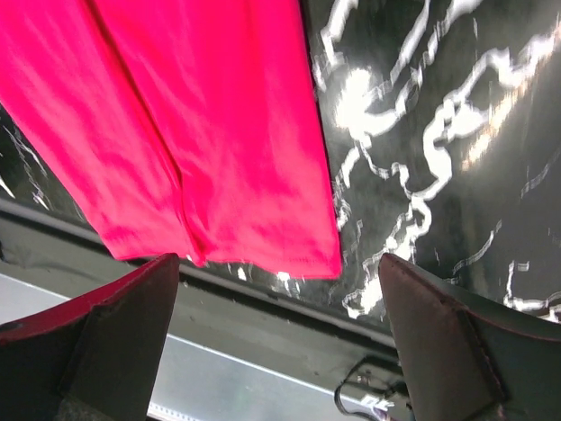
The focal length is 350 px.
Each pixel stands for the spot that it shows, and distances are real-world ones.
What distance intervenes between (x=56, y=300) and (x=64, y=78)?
335mm

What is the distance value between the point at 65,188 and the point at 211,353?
10.29 inches

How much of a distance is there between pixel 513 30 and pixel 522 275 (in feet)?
0.535

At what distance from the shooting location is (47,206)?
0.321m

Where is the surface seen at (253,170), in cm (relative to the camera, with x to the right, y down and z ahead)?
(-1.7, -2.6, 23.0)

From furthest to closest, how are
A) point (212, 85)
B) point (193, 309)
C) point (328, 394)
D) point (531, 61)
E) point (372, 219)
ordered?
1. point (328, 394)
2. point (193, 309)
3. point (372, 219)
4. point (212, 85)
5. point (531, 61)

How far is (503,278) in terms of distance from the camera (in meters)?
0.242

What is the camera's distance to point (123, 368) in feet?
0.318

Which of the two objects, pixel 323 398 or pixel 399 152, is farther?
pixel 323 398

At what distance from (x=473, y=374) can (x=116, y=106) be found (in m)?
0.227

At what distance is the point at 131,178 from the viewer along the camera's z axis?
10.29 inches

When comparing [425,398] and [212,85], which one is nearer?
[425,398]

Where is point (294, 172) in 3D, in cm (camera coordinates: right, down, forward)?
(0.9, -2.4, 22.3)

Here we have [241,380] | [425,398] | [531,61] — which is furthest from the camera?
[241,380]

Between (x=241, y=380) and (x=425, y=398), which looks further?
(x=241, y=380)

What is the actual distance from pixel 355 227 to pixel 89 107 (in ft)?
0.634

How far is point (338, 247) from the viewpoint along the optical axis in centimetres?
25.7

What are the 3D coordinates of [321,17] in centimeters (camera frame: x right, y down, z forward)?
(1.9, -9.0, 16.4)

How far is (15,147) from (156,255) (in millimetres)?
142

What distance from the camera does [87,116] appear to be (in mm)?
234

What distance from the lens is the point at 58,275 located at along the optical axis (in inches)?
15.68

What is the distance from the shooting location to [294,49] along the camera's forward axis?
174mm

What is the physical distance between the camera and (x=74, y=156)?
0.262 meters
